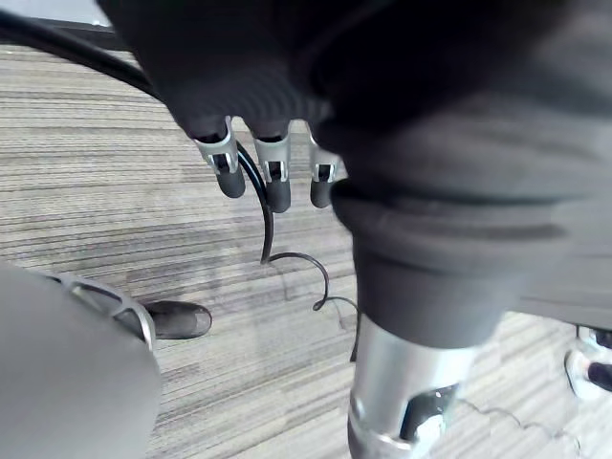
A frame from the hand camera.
### Please tell me the depth of point (588,384) as seen from the camera. [meters]
1.235 m.

### Say the depth of point (369,282). [meters]
0.070 m.

### Depth comparison between point (525,354) and point (10,119): which is farther?
Point (525,354).

### the camera and point (303,319) less than 1 m apart?
Yes.

### Where along the depth axis is point (98,58), counting from the camera (meters)?
0.131 m.

### Checking: how far is point (547,428) from my camera right now (meters)?
1.129 m.

